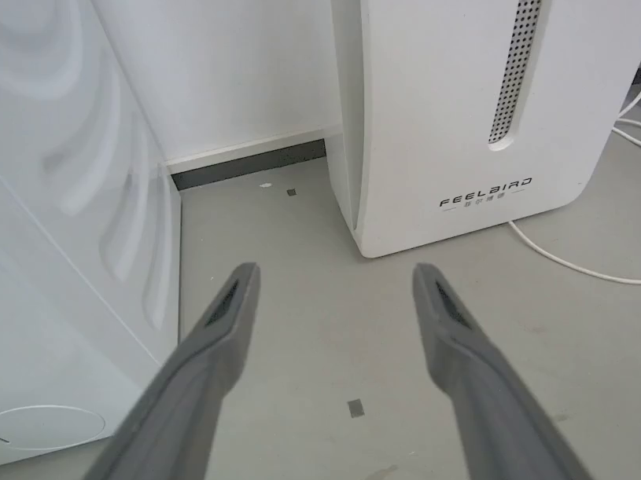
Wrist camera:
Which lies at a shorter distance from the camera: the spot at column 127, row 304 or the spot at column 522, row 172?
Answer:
spot at column 127, row 304
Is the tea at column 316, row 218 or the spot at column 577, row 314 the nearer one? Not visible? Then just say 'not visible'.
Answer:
not visible
